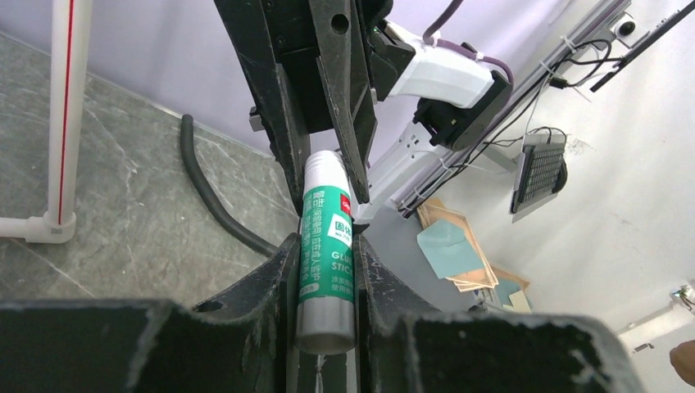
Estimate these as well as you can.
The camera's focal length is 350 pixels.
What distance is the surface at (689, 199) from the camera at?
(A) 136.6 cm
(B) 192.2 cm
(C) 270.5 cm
A
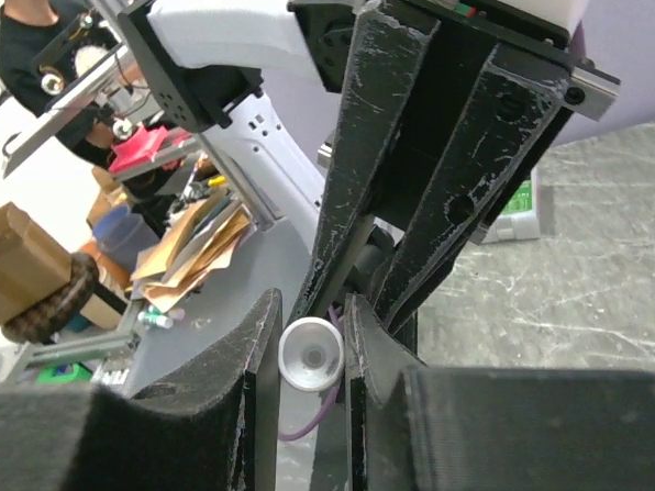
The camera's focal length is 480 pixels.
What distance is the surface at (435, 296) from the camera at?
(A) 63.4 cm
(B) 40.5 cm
A
